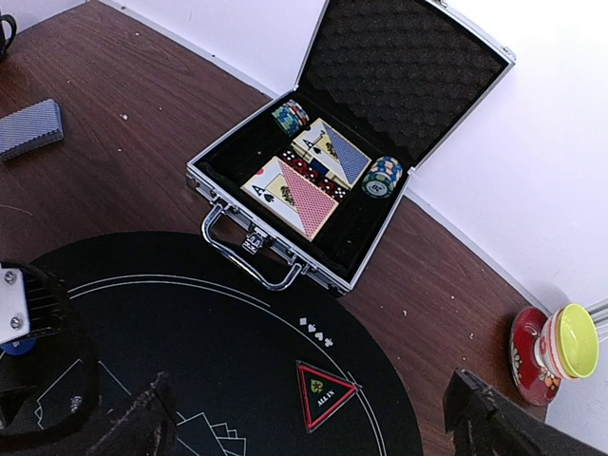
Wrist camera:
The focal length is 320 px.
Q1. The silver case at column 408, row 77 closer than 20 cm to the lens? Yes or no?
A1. no

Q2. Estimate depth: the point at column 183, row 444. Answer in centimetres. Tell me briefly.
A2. I'd estimate 20.9 cm.

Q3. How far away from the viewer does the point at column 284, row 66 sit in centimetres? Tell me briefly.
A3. Maybe 43.7 cm.

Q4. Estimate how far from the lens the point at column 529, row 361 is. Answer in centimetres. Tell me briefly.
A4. The camera is 37.6 cm from the point at column 529, row 361.

